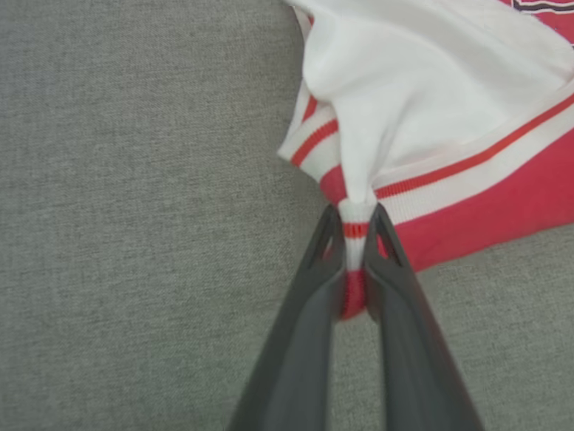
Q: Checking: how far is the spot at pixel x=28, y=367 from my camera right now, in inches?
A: About 5.8 inches.
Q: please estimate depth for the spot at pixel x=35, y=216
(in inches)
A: About 6.2 inches.
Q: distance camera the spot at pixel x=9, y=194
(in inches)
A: About 6.3 inches.
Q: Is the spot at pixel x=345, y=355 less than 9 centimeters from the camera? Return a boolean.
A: False
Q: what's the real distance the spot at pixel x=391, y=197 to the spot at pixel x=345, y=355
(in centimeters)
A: About 6.7 centimeters.
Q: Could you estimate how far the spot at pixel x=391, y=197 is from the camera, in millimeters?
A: About 118 millimeters.
